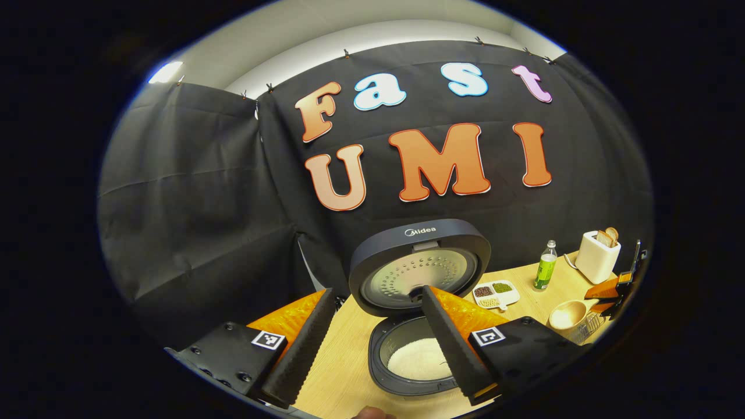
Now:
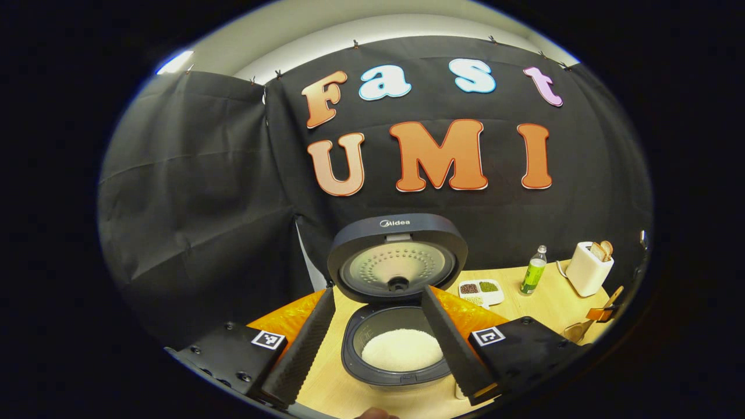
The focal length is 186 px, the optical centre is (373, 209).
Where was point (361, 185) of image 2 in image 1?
[363, 198]
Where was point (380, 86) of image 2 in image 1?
[375, 95]
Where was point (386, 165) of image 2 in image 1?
[387, 176]
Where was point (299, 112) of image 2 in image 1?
[294, 127]
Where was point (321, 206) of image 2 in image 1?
[323, 222]
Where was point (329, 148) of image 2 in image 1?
[327, 162]
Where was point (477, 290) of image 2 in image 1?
[491, 291]
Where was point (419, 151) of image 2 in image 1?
[420, 158]
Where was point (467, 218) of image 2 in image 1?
[473, 222]
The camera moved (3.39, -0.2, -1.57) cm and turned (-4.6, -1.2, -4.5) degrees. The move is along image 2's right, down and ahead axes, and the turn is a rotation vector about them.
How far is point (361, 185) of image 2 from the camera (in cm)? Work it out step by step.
Same point in image 1: (363, 198)
Lens distortion: small
With the camera's turn undone = (363, 198) rotated by (4.6, 1.2, 4.5) degrees = (368, 182)
Parallax in x = 368 - 361 = 7 px, too small to triangulate
Estimated depth: about 82.0 cm
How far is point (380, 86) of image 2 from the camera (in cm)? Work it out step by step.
Same point in image 1: (375, 95)
Lens distortion: too large to triangulate
Estimated depth: about 63.6 cm
